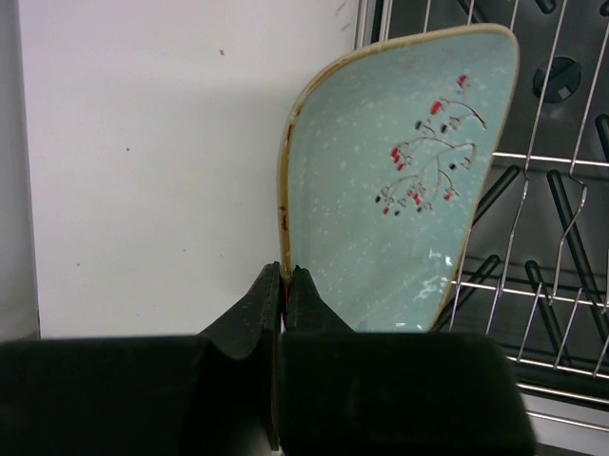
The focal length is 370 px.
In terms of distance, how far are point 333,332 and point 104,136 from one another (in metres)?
0.425

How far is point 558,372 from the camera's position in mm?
337

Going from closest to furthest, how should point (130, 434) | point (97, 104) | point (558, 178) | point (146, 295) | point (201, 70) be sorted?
point (130, 434) < point (558, 178) < point (201, 70) < point (97, 104) < point (146, 295)

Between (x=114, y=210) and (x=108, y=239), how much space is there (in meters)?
0.039

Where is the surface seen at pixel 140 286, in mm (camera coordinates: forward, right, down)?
(448, -202, 70)

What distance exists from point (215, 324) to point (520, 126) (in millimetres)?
318

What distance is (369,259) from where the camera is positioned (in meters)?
0.195

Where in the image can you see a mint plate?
(381, 218)

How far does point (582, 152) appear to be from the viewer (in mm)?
304

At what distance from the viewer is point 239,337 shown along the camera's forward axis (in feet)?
0.257

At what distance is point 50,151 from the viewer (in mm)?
432

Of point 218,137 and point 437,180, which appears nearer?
point 437,180

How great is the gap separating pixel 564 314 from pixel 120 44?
1.659 ft

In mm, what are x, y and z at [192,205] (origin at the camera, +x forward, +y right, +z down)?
(409, -127, -25)

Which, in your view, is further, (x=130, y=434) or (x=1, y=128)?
(x=1, y=128)

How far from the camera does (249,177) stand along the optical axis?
0.388 m

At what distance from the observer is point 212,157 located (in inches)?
15.42

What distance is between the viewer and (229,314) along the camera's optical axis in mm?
94
